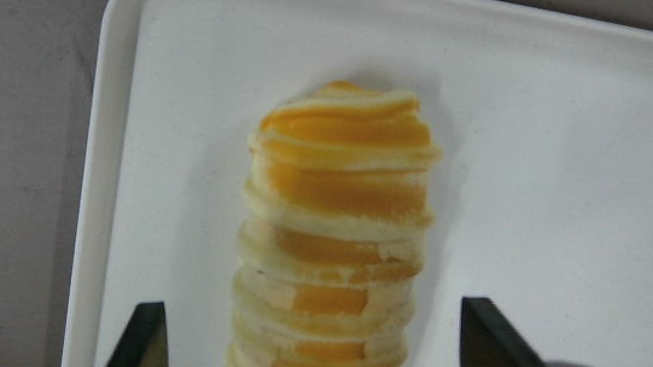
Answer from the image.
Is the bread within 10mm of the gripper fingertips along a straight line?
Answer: no
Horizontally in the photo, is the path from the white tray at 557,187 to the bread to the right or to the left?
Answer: left
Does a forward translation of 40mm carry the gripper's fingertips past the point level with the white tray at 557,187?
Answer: no
